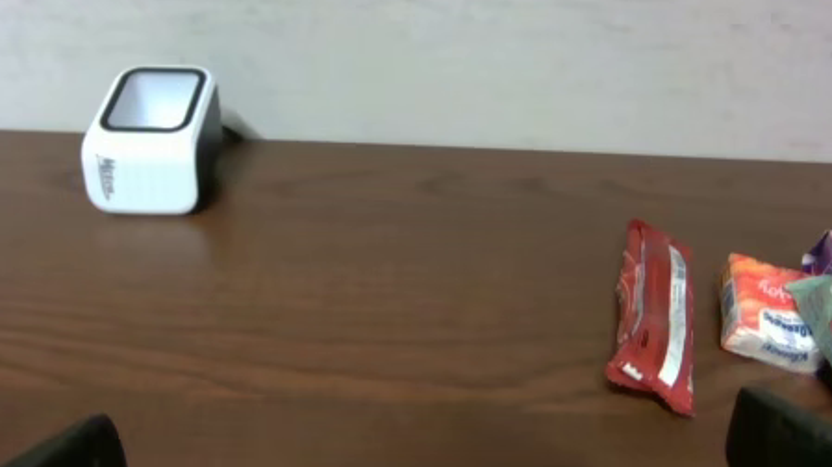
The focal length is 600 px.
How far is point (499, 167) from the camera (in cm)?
57.9
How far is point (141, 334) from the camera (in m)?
0.363
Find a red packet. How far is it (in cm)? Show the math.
Position in the image: (651, 366)
Endpoints: (619, 316), (692, 316)
Span in pixels = 692 − 619 = 73 px
Physical span ≈ 4.2 cm
Depth = focal length × physical span ÷ span in pixels = 600 × 4.2 ÷ 73 = 34.5 cm
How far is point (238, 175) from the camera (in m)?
0.549
